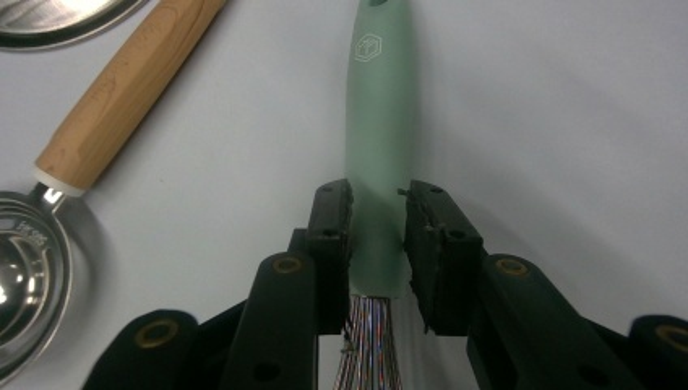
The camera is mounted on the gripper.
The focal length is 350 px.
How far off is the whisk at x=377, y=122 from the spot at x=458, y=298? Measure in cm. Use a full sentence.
Between the spot at x=458, y=298 and the whisk at x=377, y=122, the distance is 5.5 centimeters.
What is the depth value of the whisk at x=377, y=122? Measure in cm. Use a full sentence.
In this image, the depth of the whisk at x=377, y=122 is roughly 10.6 centimeters.
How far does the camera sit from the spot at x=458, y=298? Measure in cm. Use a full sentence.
Looking through the camera, the spot at x=458, y=298 is about 7.5 centimeters away.
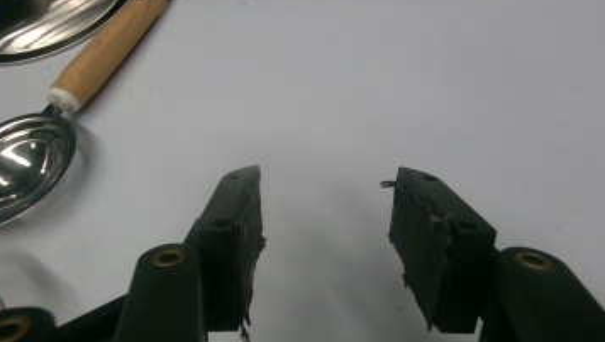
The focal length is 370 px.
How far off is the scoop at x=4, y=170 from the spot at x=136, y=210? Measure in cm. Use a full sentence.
Between the spot at x=136, y=210 and the scoop at x=4, y=170, the distance is 7.5 centimeters.
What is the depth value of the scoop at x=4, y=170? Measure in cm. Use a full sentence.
In this image, the depth of the scoop at x=4, y=170 is roughly 18.3 centimeters.
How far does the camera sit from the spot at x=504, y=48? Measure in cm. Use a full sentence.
Looking through the camera, the spot at x=504, y=48 is about 21.6 centimeters away.
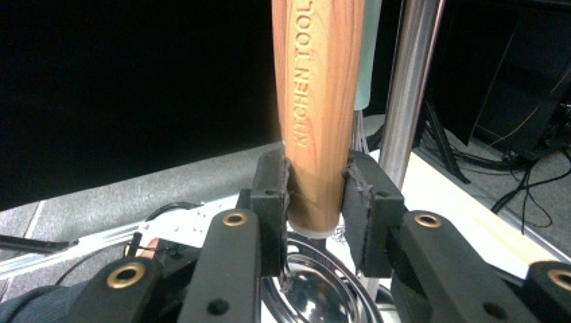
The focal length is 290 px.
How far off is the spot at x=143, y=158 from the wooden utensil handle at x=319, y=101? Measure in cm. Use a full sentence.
Between the wooden utensil handle at x=319, y=101 and the spot at x=143, y=158, the distance is 127.5 centimeters.
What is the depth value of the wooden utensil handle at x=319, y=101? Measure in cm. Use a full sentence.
In this image, the depth of the wooden utensil handle at x=319, y=101 is roughly 8.4 centimeters.
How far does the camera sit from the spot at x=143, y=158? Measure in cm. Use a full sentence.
Looking through the camera, the spot at x=143, y=158 is about 121.0 centimeters away.
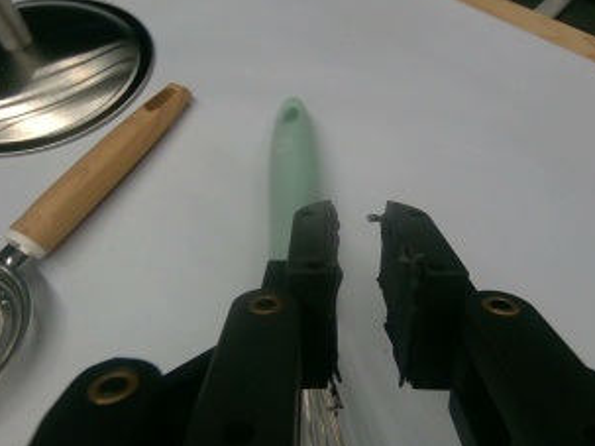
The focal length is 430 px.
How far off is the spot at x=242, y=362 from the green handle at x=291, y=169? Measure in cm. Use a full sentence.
Between the green handle at x=291, y=169 and the spot at x=242, y=362, the distance is 16.6 centimeters.
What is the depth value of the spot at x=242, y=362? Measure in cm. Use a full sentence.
In this image, the depth of the spot at x=242, y=362 is roughly 6.2 centimeters.
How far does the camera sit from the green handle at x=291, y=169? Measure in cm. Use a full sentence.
Looking through the camera, the green handle at x=291, y=169 is about 22.0 centimeters away.
